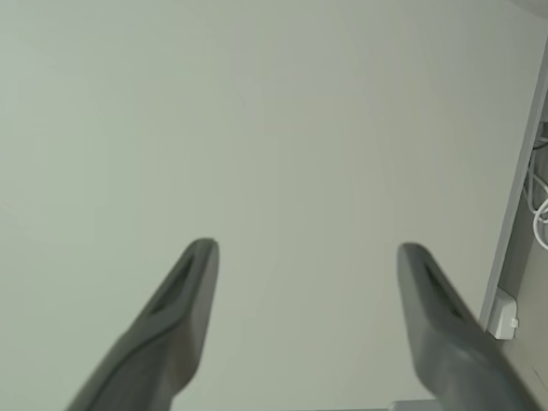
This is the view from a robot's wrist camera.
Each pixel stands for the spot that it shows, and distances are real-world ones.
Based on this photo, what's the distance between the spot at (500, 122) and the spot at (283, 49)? Roughly 0.374 m.
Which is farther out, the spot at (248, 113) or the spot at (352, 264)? The spot at (352, 264).
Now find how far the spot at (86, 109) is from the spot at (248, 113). Roughly 0.246 m.
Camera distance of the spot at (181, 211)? Roughly 0.804 m.
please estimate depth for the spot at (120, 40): Roughly 0.689 m.
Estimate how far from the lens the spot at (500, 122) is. Roughly 0.735 m.
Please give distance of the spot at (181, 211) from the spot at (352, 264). Roughly 0.325 m.
